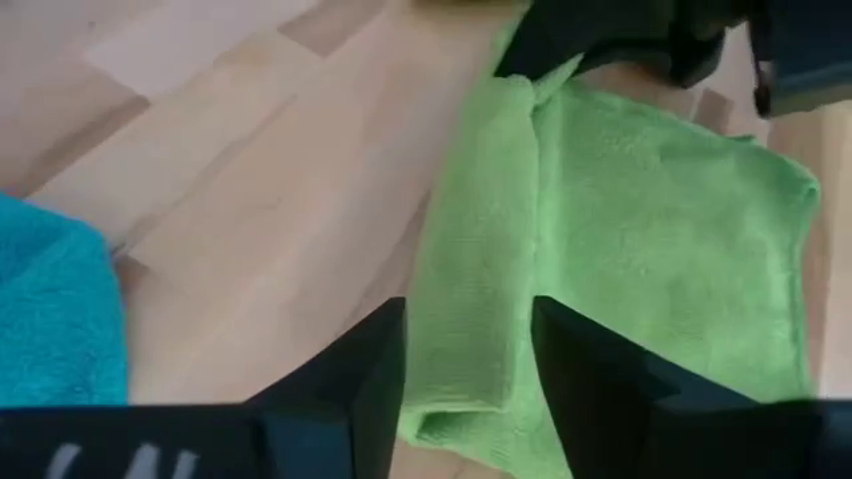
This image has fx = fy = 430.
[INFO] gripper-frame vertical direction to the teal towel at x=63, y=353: down
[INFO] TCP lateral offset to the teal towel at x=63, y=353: left by 12 centimetres
